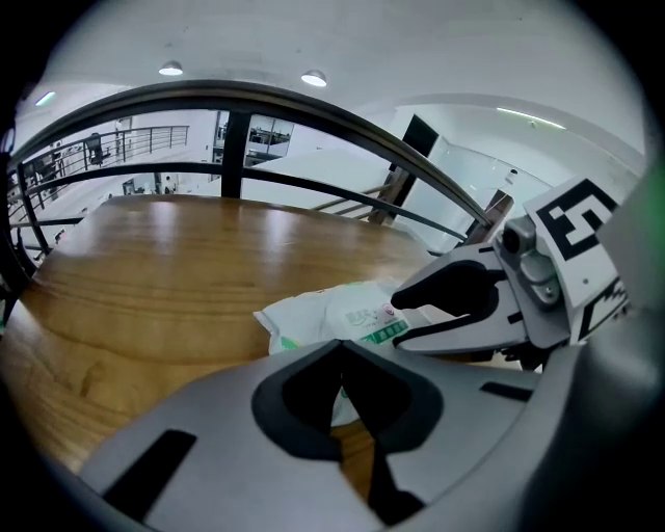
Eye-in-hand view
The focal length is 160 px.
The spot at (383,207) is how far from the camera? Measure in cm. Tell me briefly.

The spot at (383,207) is at a depth of 60.9 centimeters.

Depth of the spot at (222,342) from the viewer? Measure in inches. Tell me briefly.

The camera is separated from the spot at (222,342) by 4.7 inches.

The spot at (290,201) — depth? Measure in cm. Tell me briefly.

From the viewpoint of this photo, the spot at (290,201) is 170.7 centimeters away.

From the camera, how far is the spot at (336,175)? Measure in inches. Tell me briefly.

Measured from the camera, the spot at (336,175) is 69.9 inches away.

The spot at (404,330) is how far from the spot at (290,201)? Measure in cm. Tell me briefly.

Measured point to point, the spot at (290,201) and the spot at (404,330) are 186.0 centimeters apart.

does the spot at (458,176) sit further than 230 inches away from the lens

Nope.

